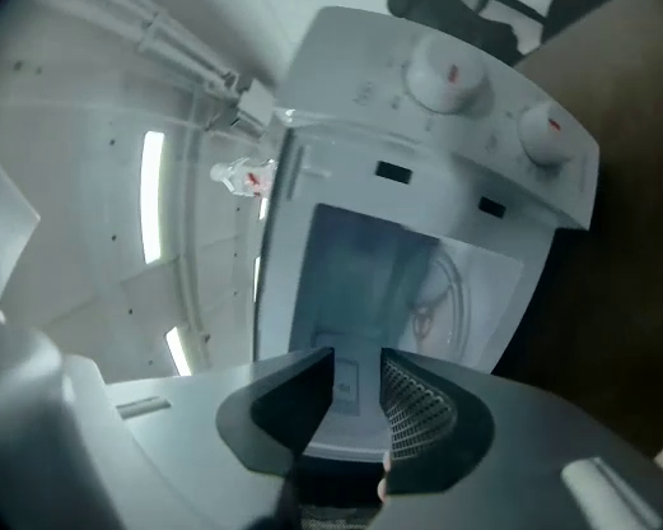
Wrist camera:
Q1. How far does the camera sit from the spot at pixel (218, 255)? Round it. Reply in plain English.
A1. 3.9 m or so.

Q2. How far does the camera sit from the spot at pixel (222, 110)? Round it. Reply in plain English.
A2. 2.2 m or so.

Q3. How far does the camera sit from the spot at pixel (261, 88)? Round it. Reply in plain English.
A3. 2.3 m or so.

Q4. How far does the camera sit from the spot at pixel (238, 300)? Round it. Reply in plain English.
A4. 5.0 m or so.

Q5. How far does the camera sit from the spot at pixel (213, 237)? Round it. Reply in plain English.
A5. 3.6 m or so.

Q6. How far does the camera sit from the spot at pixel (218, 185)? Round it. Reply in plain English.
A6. 3.2 m or so.

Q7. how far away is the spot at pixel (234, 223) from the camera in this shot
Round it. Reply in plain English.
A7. Depth: 4.2 m.

